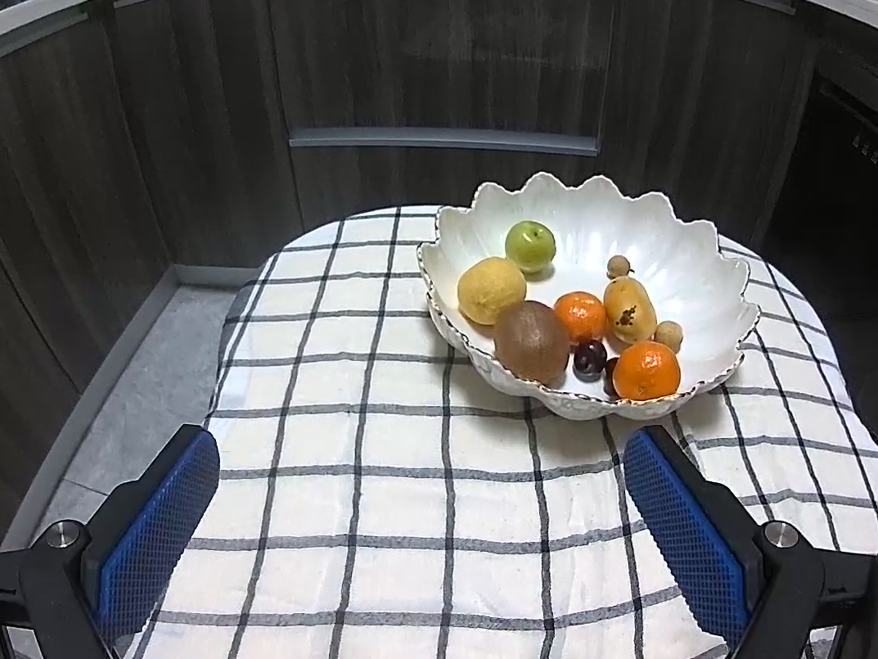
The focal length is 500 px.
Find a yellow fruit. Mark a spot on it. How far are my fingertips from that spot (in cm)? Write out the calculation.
Where the fingertips would meet: at (420, 417), depth: about 13.1 cm
Yellow fruit: at (491, 290), depth: about 38.7 cm
Forward = object depth - fingertip depth = 38.7 - 13.1 = 25.6 cm
Right of the fingertips: about 5.4 cm
Down from the fingertips: about -3.2 cm
Straight-line distance = sqrt(forward^2 + right^2 + down^2) = sqrt(25.6^2 + 5.4^2 + (-3.2)^2) = 26.4 cm
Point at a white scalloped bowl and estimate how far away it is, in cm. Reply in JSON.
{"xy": [690, 255], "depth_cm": 43.3}
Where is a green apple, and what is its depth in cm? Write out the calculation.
Location: (530, 245)
Edge pixels: (510, 227), (552, 266)
Size in the image = sqrt((552 - 510)^2 + (266 - 227)^2) = 57 px
True size: about 5.3 cm
Distance = focal length * true size / size in the image = 500 * 5.3 / 57 = 46.5 cm
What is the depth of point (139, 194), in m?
1.021
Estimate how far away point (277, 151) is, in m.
0.957
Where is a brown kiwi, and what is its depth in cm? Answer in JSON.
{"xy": [530, 339], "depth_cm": 35.0}
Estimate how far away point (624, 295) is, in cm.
38.2
